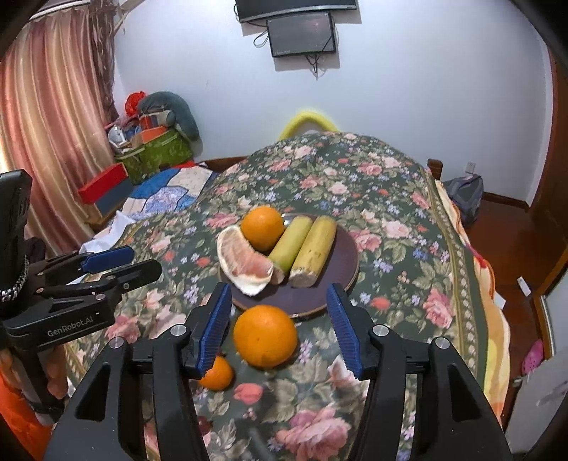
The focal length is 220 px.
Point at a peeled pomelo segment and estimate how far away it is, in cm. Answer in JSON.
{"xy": [243, 261], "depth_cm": 27.7}
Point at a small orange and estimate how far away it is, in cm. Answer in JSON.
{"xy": [217, 376], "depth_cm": 17.0}
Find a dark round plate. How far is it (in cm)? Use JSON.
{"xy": [346, 255], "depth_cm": 28.9}
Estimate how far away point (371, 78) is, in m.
1.01
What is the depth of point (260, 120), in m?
1.41
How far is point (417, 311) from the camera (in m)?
0.23
